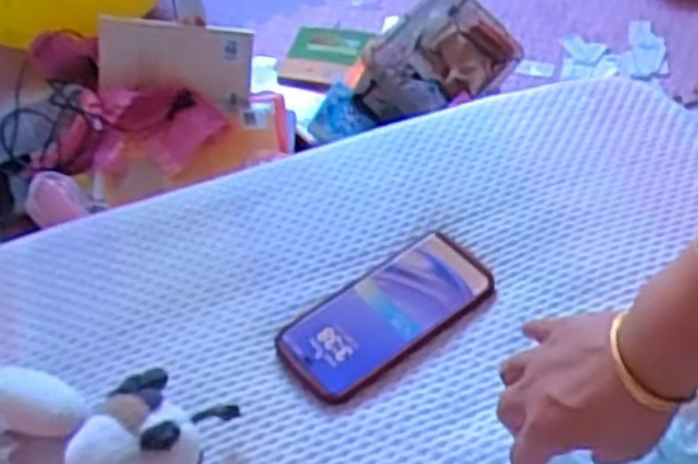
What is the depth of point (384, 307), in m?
0.71
